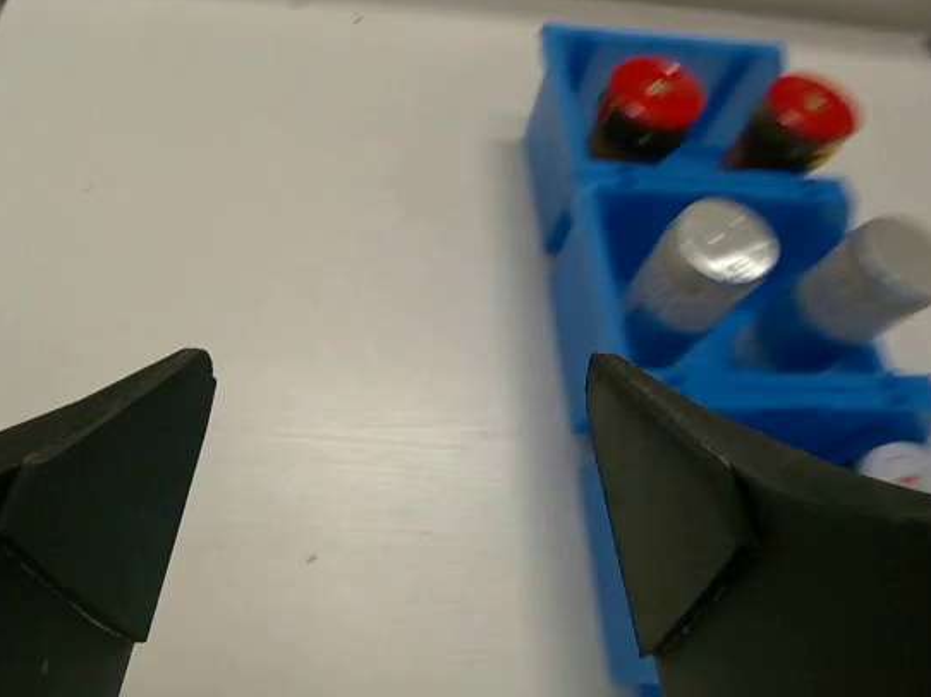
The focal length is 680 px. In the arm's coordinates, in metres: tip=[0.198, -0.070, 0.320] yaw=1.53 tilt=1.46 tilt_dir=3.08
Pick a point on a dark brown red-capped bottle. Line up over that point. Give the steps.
Dark brown red-capped bottle: pixel (651, 103)
Going straight down, the gripper lands at: (316, 590)
Error right in the picture ≈ 0.190 m
Error up in the picture ≈ 0.285 m
Picture right, in the arm's axes = (cos(yaw), sin(yaw)) = (cos(1.53), sin(1.53)) = (0.041, 0.999)
Picture up, in the arm's axes = (-sin(yaw), cos(yaw)) = (-0.999, 0.041)
Move = error right · picture right + error up · picture up = 0.190 · (0.041, 0.999) + 0.285 · (-0.999, 0.041) = (-0.277, 0.201) m
New position = tip + move = (0.198, -0.070) + (-0.277, 0.201) = (-0.079, 0.131) m
Length of the move = √((-0.277)² + 0.201²) = 0.342 m
Already lined up (within 0.02 m)? 0.342 ≥ 0.02, so no
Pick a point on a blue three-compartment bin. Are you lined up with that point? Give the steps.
Blue three-compartment bin: pixel (602, 212)
Going straight down, the gripper lands at: (316, 590)
Error right in the picture ≈ 0.167 m
Error up in the picture ≈ 0.229 m
Picture right, in the arm's axes = (cos(yaw), sin(yaw)) = (cos(1.53), sin(1.53)) = (0.041, 0.999)
Picture up, in the arm's axes = (-sin(yaw), cos(yaw)) = (-0.999, 0.041)
Move = error right · picture right + error up · picture up = 0.167 · (0.041, 0.999) + 0.229 · (-0.999, 0.041) = (-0.222, 0.176) m
New position = tip + move = (0.198, -0.070) + (-0.222, 0.176) = (-0.024, 0.106) m
Length of the move = √((-0.222)² + 0.176²) = 0.283 m
Lined up (within 0.02 m)? 0.283 ≥ 0.02, so no
